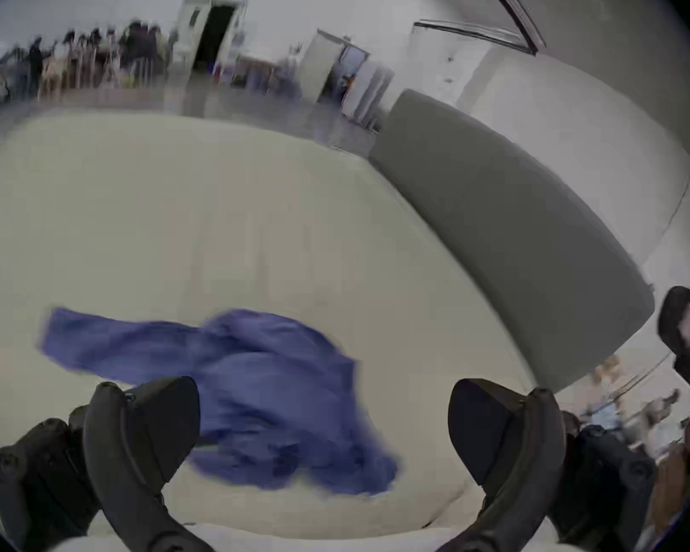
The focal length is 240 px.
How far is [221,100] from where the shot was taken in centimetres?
318.2

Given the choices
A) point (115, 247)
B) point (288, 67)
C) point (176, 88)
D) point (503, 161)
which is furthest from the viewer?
point (288, 67)

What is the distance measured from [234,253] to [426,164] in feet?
3.063

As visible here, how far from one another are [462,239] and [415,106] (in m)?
0.749

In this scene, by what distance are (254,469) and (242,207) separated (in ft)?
1.854

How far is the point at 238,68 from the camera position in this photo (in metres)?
4.016

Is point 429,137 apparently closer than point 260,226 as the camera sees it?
No

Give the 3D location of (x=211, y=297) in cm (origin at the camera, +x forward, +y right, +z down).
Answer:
(37.5, -23.0, 3.8)

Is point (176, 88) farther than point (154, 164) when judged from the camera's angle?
Yes

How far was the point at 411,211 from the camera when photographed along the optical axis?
1093 mm

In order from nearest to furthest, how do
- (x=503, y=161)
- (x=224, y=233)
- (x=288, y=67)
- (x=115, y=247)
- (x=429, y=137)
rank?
(x=115, y=247) → (x=224, y=233) → (x=503, y=161) → (x=429, y=137) → (x=288, y=67)

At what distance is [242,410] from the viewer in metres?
0.260

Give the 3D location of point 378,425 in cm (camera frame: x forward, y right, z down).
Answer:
(35.9, 6.0, 25.2)

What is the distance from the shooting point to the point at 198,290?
0.369m

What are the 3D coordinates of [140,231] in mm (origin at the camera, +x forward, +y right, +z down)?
(370, -414, -88)

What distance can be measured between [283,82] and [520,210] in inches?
251.71

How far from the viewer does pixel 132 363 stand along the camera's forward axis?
0.781 ft

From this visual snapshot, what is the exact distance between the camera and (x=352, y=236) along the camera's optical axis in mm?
721

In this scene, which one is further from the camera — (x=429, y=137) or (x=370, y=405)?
(x=429, y=137)

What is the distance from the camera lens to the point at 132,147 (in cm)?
51.5

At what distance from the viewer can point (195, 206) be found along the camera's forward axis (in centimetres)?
49.4

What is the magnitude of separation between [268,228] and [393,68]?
8.137 metres

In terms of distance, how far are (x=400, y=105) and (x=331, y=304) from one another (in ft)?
4.004
